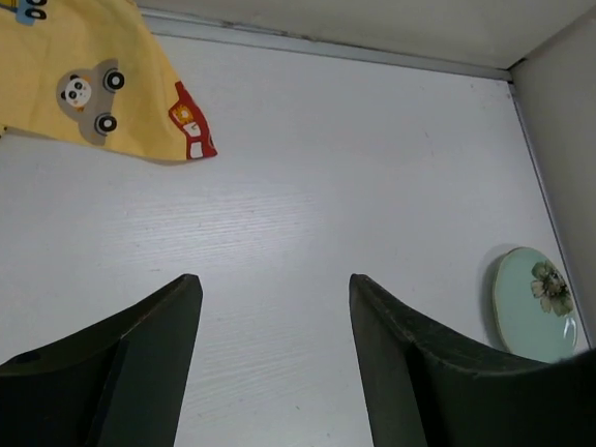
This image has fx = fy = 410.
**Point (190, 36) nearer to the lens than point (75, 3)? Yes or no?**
no

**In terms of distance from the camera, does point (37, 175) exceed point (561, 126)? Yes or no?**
no

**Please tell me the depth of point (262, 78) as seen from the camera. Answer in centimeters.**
52.4 centimeters

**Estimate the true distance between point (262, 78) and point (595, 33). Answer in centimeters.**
62.0 centimeters

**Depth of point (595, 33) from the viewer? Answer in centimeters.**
72.8 centimeters

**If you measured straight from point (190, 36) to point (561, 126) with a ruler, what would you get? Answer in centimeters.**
69.7 centimeters

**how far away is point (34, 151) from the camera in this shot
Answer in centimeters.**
37.5 centimeters

